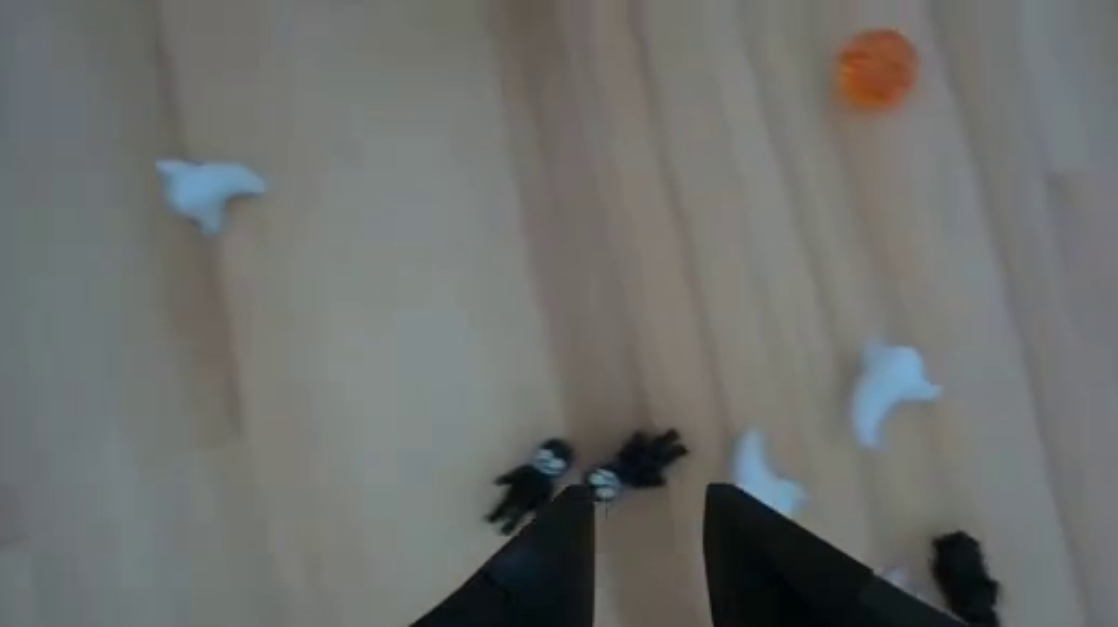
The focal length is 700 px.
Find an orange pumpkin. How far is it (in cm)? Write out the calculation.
Position in the image: (876, 63)
Edge pixels: (837, 70), (915, 70)
Size in pixels = 915 - 837 = 78 px
True size ≈ 2.3 cm
Distance = focal length × true size / size in pixels = 700 × 2.3 / 78 = 20.6 cm
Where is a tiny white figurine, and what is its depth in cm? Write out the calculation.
Position in the image: (204, 184)
Edge pixels: (178, 210), (226, 162)
Size in pixels = √((226 - 178)² + (210 - 162)²) = 68 px
True size ≈ 2.3 cm
Distance = focal length × true size / size in pixels = 700 × 2.3 / 68 = 23.7 cm
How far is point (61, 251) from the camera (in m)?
0.250
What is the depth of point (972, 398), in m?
0.218
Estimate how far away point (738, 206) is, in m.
0.227
